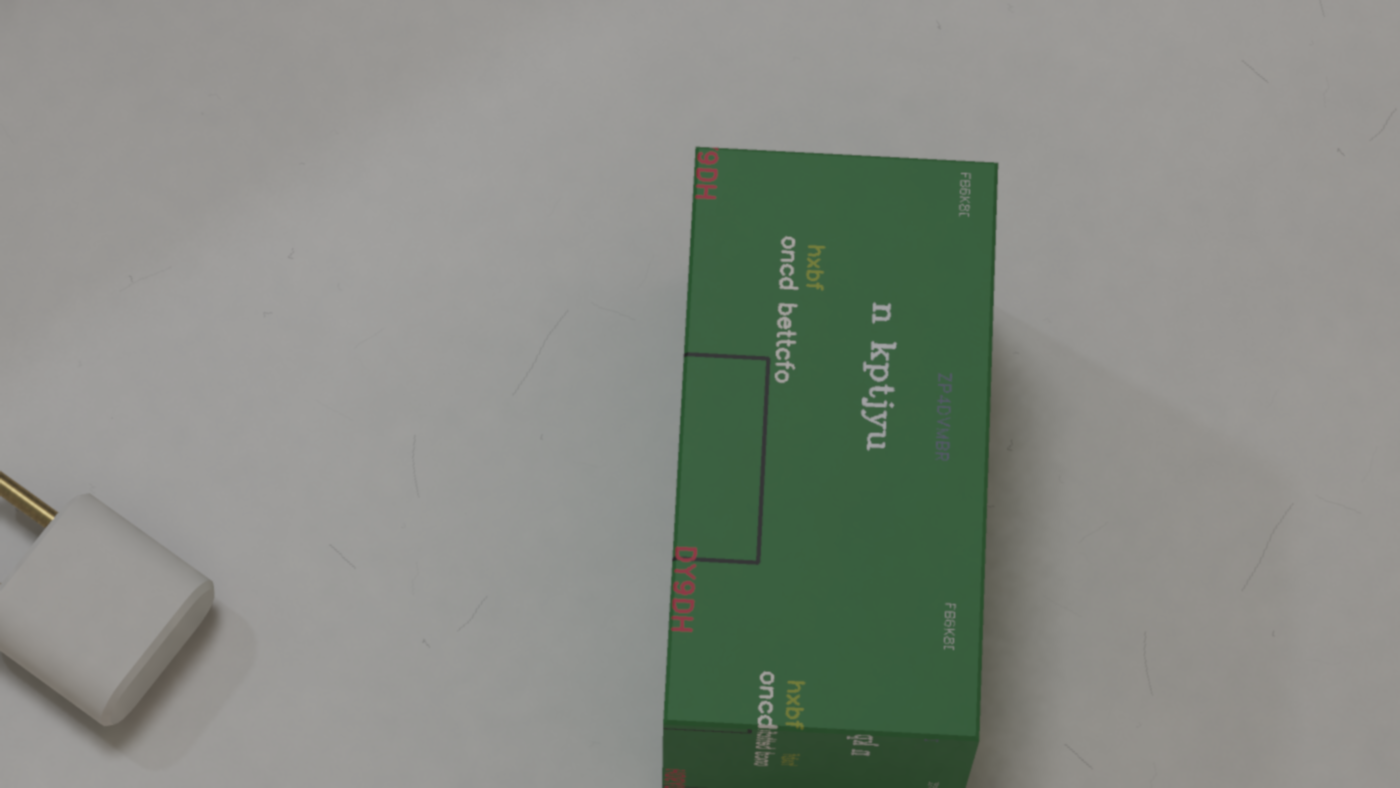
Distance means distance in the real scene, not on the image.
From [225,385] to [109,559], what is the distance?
2.04 inches

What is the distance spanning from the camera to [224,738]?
920 millimetres

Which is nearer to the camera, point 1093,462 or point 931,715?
point 931,715

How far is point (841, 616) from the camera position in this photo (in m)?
0.850

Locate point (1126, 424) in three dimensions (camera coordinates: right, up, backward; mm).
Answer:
(91, -6, -944)

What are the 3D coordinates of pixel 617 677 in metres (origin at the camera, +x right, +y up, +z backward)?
(-0.017, -0.059, -0.925)

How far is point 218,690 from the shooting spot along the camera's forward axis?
923 millimetres

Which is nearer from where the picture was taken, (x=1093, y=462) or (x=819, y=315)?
(x=819, y=315)

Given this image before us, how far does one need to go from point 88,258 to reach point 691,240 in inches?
5.97

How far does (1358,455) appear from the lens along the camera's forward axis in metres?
0.942

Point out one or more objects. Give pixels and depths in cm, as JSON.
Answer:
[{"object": "box", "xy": [831, 473], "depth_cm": 85.9}]

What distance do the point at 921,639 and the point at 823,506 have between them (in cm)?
3.2

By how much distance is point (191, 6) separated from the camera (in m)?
0.972

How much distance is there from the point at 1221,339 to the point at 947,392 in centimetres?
10.7

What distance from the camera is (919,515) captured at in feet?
2.810

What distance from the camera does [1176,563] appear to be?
0.934m

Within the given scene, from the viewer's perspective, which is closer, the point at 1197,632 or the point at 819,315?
the point at 819,315

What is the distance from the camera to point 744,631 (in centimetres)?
84.9
